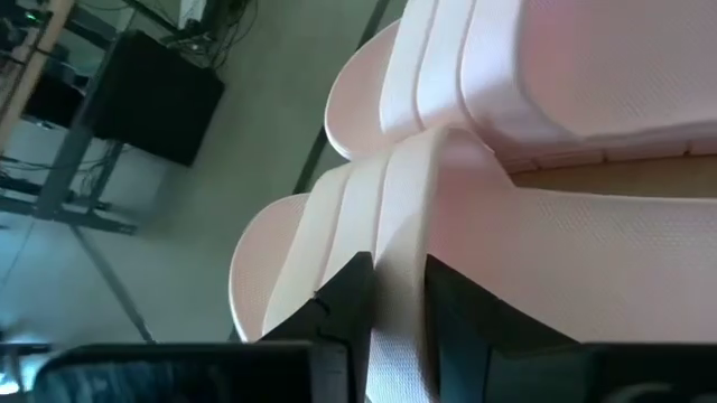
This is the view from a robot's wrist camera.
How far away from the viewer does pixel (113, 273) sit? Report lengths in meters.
2.505
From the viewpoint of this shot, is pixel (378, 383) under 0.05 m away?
no
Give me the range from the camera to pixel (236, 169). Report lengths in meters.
2.034
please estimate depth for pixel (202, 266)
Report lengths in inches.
77.4
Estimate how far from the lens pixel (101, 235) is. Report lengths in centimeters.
277.7
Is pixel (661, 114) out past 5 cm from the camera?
yes
